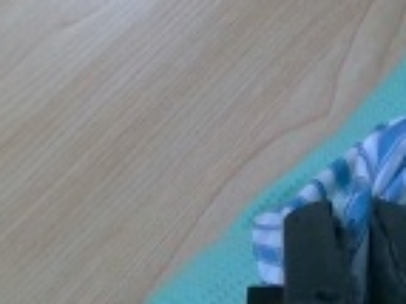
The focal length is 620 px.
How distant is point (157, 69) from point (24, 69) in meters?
0.051

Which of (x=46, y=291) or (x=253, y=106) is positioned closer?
(x=46, y=291)

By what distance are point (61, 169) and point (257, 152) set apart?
0.067 m

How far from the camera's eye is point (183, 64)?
0.769 feet

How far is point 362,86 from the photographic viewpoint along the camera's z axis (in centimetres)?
21.5

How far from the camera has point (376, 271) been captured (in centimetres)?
8.7

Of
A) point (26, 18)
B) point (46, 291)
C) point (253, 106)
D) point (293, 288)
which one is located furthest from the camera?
point (26, 18)

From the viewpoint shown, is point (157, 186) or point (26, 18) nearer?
point (157, 186)

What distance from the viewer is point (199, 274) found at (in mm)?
179

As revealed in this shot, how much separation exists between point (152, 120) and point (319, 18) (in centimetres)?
7.4

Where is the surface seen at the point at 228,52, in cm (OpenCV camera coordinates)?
(1.0, -3.6, 23.4)

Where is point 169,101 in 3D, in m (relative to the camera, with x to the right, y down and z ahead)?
(-0.011, -0.018, 0.227)

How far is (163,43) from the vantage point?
0.241 m

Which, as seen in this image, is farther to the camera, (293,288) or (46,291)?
(46,291)

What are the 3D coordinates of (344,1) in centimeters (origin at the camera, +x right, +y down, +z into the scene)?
(5.5, -5.7, 23.7)

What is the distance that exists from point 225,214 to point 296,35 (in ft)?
0.252

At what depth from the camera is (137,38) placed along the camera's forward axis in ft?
0.803

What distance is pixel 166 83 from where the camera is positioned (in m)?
0.231

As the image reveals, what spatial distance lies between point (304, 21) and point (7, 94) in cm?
11.3

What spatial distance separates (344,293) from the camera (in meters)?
0.075

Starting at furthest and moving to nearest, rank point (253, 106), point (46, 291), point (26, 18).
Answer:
point (26, 18), point (253, 106), point (46, 291)

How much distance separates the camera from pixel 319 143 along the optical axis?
0.677 feet
